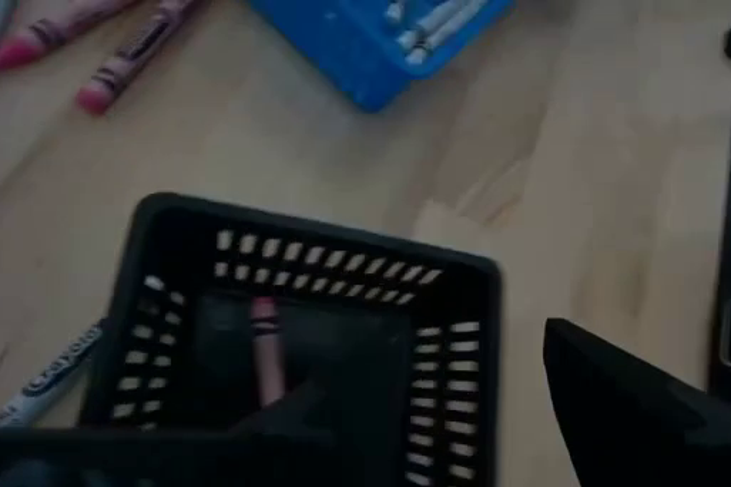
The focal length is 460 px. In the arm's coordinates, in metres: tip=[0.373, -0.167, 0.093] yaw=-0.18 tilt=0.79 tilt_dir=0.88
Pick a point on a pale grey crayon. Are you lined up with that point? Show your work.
Pale grey crayon: at (42, 383)
Where the gripper would land if lowered straight down: (363, 370)
Offset right in the image ≈ -0.102 m
Offset up in the image ≈ -0.008 m
Image right, in the arm's axes = (cos(yaw), sin(yaw)) = (cos(-0.18), sin(-0.18)) = (0.984, -0.179)
Image up, in the arm's axes = (-sin(yaw), cos(yaw)) = (0.179, 0.984)
Move = offset right · image right + offset up · image up = -0.102 · (0.984, -0.179) + (-0.008) · (0.179, 0.984) = (-0.102, 0.010) m
Goal = tip + move = (0.373, -0.167) + (-0.102, 0.010) = (0.271, -0.157) m
Distance to move = √((-0.102)² + 0.010²) = 0.102 m
Lined up (within 0.02 m)? 0.102 ≥ 0.02, so no
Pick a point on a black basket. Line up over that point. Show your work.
Black basket: at (312, 342)
Where the gripper would land if lowered straight down: (363, 370)
Offset right in the image ≈ -0.021 m
Offset up in the image ≈ 0.009 m
Image right, in the arm's axes = (cos(yaw), sin(yaw)) = (cos(-0.18), sin(-0.18)) = (0.984, -0.179)
Image up, in the arm's axes = (-sin(yaw), cos(yaw)) = (0.179, 0.984)
Move = offset right · image right + offset up · image up = -0.021 · (0.984, -0.179) + 0.009 · (0.179, 0.984) = (-0.019, 0.013) m
Goal = tip + move = (0.373, -0.167) + (-0.019, 0.013) = (0.354, -0.154) m
Distance to move = √((-0.019)² + 0.013²) = 0.023 m
Lined up before the move (within 0.02 m)? 0.023 ≥ 0.02, so no
